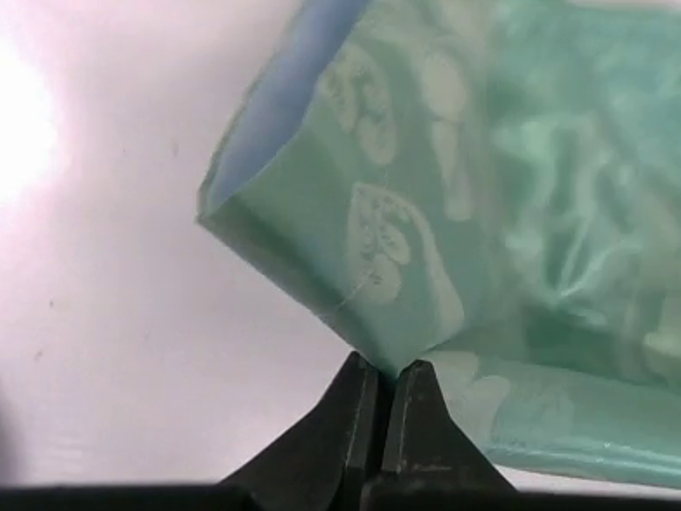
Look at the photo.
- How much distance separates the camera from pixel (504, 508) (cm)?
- 3.2 cm
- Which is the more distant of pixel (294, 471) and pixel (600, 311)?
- pixel (600, 311)
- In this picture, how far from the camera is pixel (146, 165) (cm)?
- 33.6 cm
